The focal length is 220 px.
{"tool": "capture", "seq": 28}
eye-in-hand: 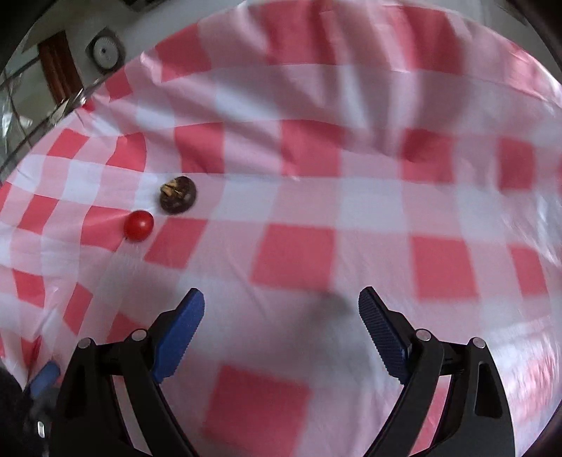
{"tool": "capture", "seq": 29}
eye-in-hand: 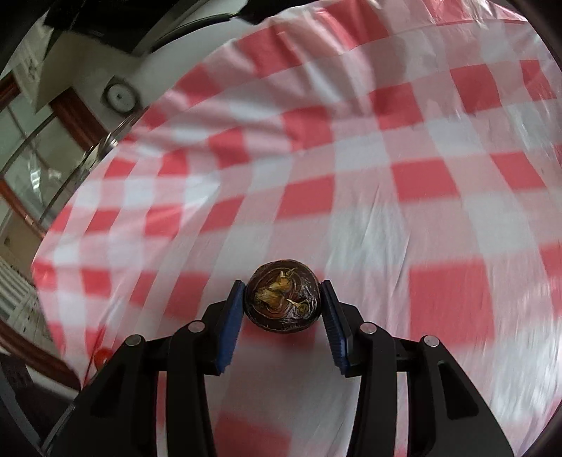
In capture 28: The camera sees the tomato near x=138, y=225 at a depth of 17.6 centimeters.
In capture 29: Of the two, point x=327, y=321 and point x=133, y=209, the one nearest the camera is point x=327, y=321.
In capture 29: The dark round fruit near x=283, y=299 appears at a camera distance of 10.1 centimeters.
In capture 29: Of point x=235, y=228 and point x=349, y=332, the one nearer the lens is point x=349, y=332.
